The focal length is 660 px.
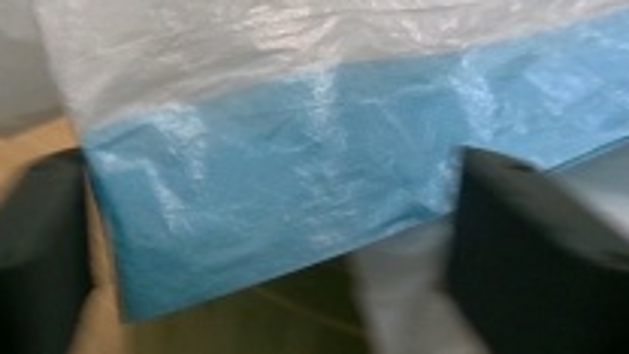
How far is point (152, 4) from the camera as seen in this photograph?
13.9 cm

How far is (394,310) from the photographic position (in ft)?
0.382

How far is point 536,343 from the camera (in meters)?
0.089

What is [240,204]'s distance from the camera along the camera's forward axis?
0.404ft

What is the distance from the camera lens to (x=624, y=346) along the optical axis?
0.264ft

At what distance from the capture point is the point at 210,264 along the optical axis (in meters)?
0.117

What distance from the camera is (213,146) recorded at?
0.126 m

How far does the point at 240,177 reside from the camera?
0.411 ft

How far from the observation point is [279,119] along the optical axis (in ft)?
0.431
